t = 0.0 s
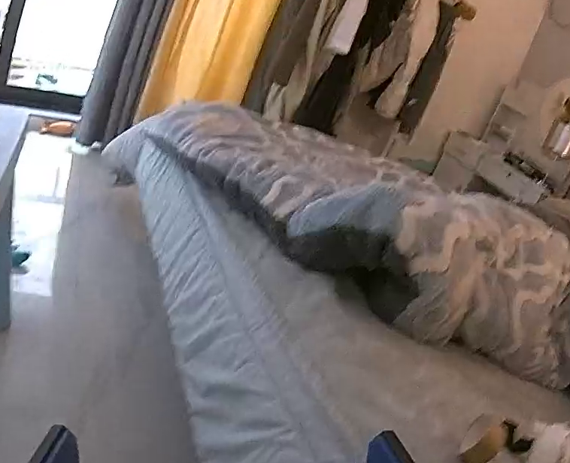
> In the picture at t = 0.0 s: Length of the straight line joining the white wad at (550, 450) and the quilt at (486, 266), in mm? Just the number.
267
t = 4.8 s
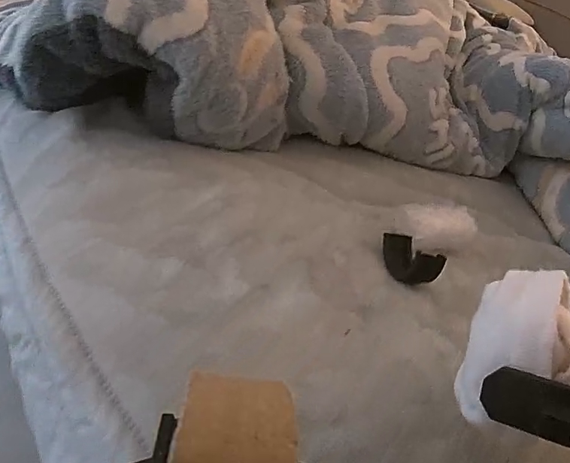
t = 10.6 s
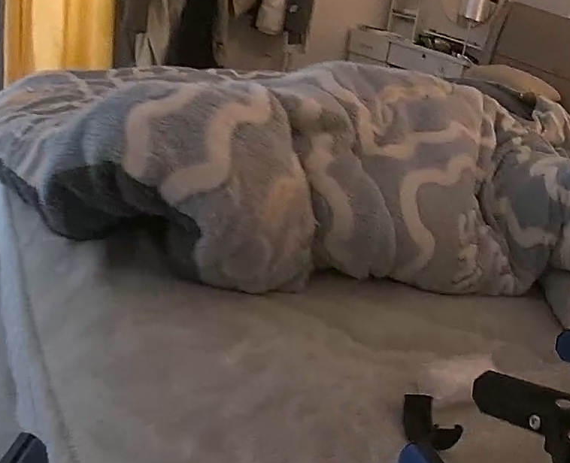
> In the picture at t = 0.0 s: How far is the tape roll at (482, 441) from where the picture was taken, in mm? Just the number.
333
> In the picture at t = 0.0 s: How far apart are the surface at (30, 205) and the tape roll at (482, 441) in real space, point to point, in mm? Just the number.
1391
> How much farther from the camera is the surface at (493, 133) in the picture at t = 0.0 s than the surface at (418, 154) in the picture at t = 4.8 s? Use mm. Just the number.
2250
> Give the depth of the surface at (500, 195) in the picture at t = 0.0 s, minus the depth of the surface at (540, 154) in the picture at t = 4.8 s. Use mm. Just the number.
1876
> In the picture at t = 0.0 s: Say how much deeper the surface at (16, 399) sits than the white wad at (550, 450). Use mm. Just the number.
325
